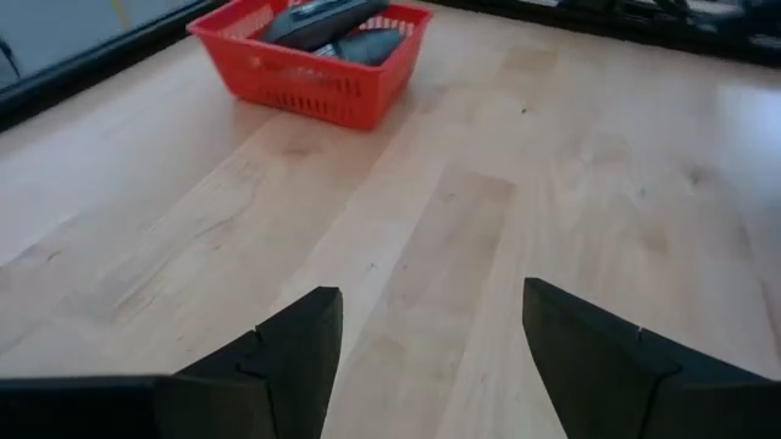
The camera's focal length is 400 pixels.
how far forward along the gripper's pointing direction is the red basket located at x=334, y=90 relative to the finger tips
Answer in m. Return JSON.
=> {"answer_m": 0.192}
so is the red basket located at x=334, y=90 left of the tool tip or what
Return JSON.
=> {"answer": true}
